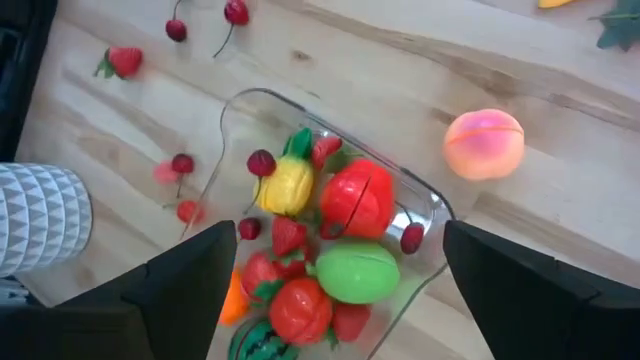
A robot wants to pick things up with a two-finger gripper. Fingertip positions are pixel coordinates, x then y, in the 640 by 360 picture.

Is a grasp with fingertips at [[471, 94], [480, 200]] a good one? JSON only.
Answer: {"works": true}

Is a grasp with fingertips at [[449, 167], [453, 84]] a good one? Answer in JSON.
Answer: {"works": false, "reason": "finger_hits_object"}

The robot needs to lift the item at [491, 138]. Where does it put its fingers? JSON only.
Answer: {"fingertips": [[451, 108], [510, 188]]}

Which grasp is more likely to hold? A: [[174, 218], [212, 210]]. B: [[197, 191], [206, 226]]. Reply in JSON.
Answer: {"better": "A", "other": "slips"}

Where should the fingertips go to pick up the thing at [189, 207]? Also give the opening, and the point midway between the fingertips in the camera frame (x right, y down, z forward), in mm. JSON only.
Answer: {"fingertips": [[185, 190], [195, 235]], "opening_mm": 51, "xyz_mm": [-141, 37, 360]}

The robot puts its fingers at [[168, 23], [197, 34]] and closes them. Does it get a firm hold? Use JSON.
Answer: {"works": true}

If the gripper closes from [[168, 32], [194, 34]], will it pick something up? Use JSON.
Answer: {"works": true}

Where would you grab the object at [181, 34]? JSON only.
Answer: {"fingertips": [[171, 55], [188, 9]]}

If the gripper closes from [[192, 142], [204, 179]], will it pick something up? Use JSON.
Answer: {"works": false, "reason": "slips"}

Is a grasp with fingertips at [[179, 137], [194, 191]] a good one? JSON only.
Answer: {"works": true}

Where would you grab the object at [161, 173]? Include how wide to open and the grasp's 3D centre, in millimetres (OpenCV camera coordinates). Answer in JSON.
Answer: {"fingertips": [[174, 150], [185, 187]], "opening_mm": 43, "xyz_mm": [-154, -12, 363]}

